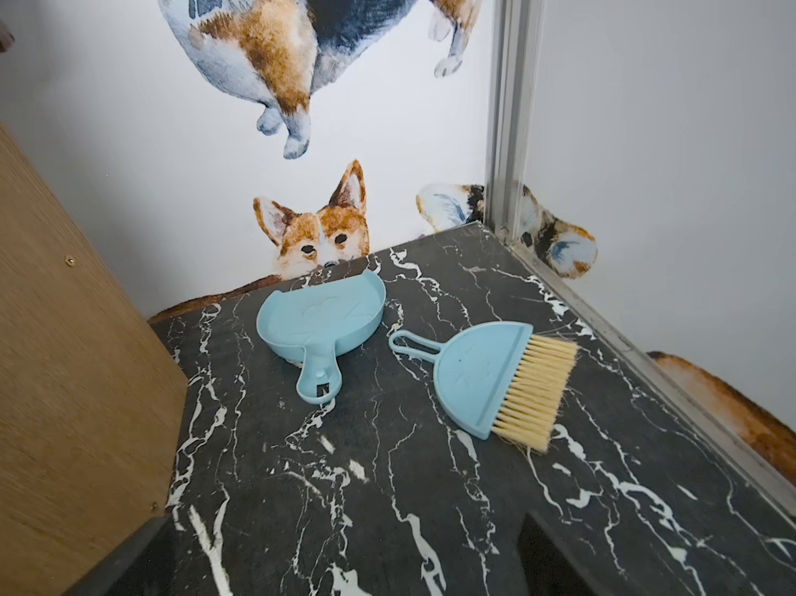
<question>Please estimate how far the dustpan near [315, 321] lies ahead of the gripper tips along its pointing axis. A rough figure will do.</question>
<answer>About 12 inches</answer>
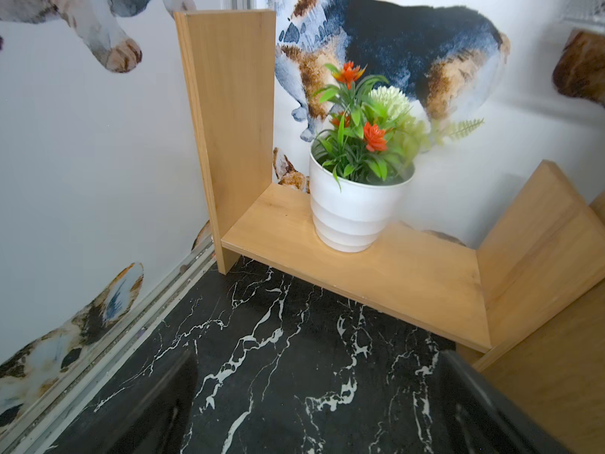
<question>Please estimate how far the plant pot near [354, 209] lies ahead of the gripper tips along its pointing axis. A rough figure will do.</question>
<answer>About 8 inches</answer>
